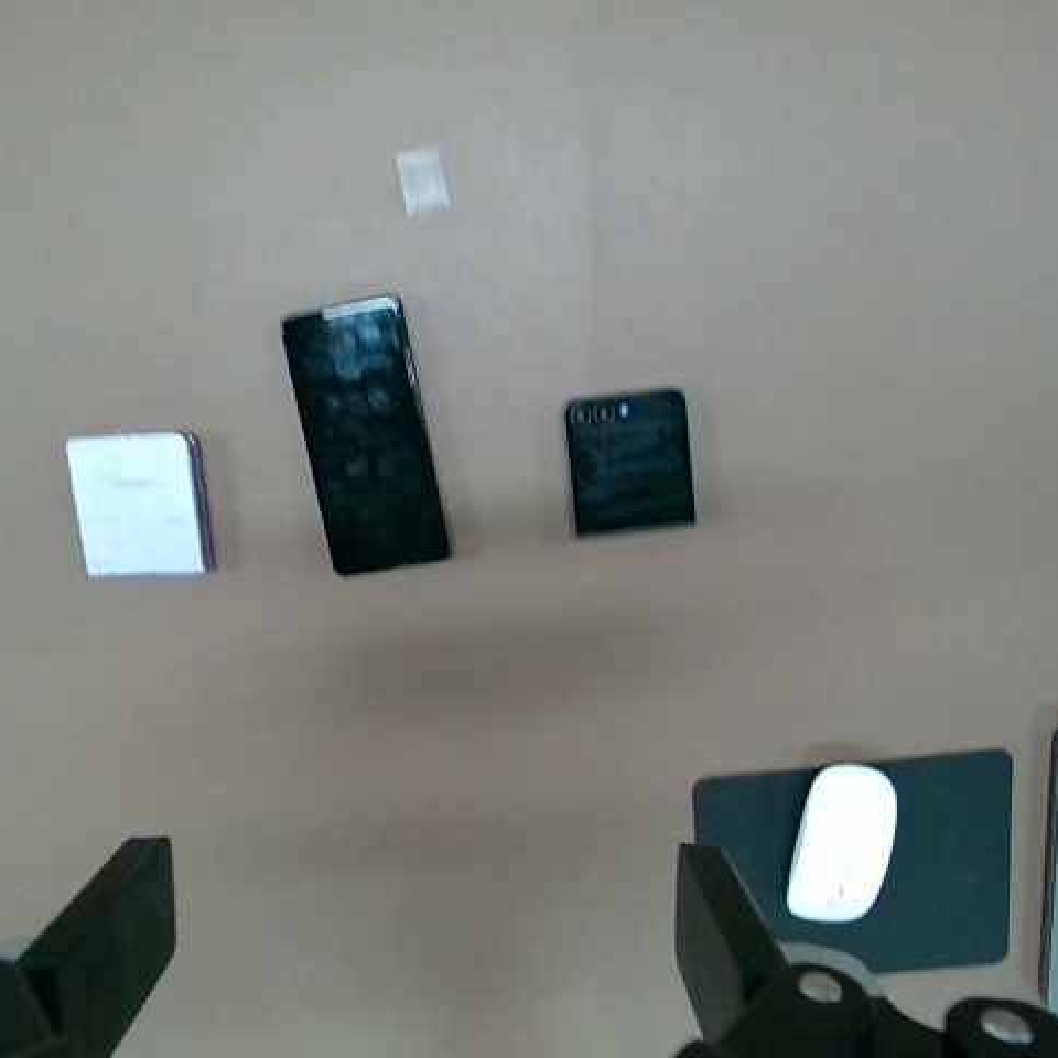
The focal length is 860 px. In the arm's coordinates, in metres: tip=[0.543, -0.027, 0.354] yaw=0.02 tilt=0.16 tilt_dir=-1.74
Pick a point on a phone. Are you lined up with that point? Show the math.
Phone: pixel (349, 351)
Where the gripper would land: (481, 493)
Error right in the image ~ -0.073 m
Error up in the image ~ 0.085 m
Image right, in the arm's axes = (cos(yaw), sin(yaw)) = (cos(0.02), sin(0.02)) = (1.000, 0.020)
Image up, in the arm's axes = (-sin(yaw), cos(yaw)) = (-0.020, 1.000)
Move = error right * image right + error up * image up = -0.073 * (1.000, 0.020) + 0.085 * (-0.020, 1.000) = (-0.075, 0.084) m
Target = tip + move = (0.543, -0.027) + (-0.075, 0.084) = (0.468, 0.057) m
Distance to move = sqrt((-0.075)**2 + 0.084**2) = 0.113 m
Lined up (within 0.02 m)? 0.113 >= 0.02, so no
